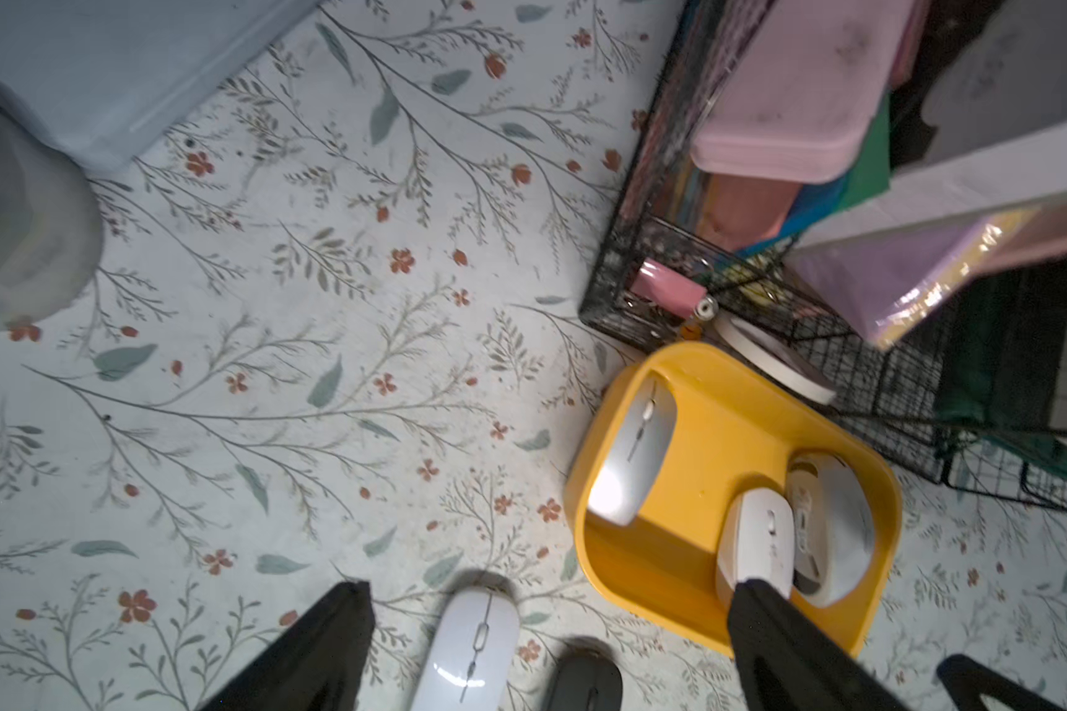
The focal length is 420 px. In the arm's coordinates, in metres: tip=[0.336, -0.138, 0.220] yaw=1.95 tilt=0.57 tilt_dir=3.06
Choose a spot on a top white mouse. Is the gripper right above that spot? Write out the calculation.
Top white mouse: pixel (465, 674)
Going straight down, the gripper lands at: (463, 451)
Offset right in the image ≈ 0.000 m
Offset up in the image ≈ -0.130 m
Image right, in the arm's axes = (cos(yaw), sin(yaw)) = (cos(1.95), sin(1.95)) = (-0.370, 0.929)
Image up, in the arm's axes = (-sin(yaw), cos(yaw)) = (-0.929, -0.370)
Move = offset right × image right + offset up × image up = 0.000 × (-0.370, 0.929) + (-0.130) × (-0.929, -0.370) = (0.121, 0.048) m
Goal = tip + move = (0.336, -0.138) + (0.121, 0.048) = (0.457, -0.090) m
Distance to move = √(0.121² + 0.048²) = 0.130 m
Lined up (within 0.02 m)? 0.130 ≥ 0.02, so no
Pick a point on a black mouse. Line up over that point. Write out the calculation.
Black mouse: pixel (589, 684)
Going straight down, the gripper lands at: (463, 451)
Offset right in the image ≈ 0.087 m
Offset up in the image ≈ -0.154 m
Image right, in the arm's axes = (cos(yaw), sin(yaw)) = (cos(1.95), sin(1.95)) = (-0.370, 0.929)
Image up, in the arm's axes = (-sin(yaw), cos(yaw)) = (-0.929, -0.370)
Move = offset right × image right + offset up × image up = 0.087 × (-0.370, 0.929) + (-0.154) × (-0.929, -0.370) = (0.111, 0.138) m
Goal = tip + move = (0.336, -0.138) + (0.111, 0.138) = (0.447, 0.000) m
Distance to move = √(0.111² + 0.138²) = 0.177 m
Lined up before moving (within 0.02 m)? 0.177 ≥ 0.02, so no
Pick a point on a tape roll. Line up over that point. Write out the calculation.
Tape roll: pixel (770, 364)
Going straight down, the gripper lands at: (463, 451)
Offset right in the image ≈ 0.185 m
Offset up in the image ≈ 0.057 m
Image right, in the arm's axes = (cos(yaw), sin(yaw)) = (cos(1.95), sin(1.95)) = (-0.370, 0.929)
Image up, in the arm's axes = (-sin(yaw), cos(yaw)) = (-0.929, -0.370)
Move = offset right × image right + offset up × image up = 0.185 × (-0.370, 0.929) + 0.057 × (-0.929, -0.370) = (-0.121, 0.151) m
Goal = tip + move = (0.336, -0.138) + (-0.121, 0.151) = (0.215, 0.013) m
Distance to move = √((-0.121)² + 0.151²) = 0.193 m
Lined up before moving (within 0.02 m)? 0.193 ≥ 0.02, so no
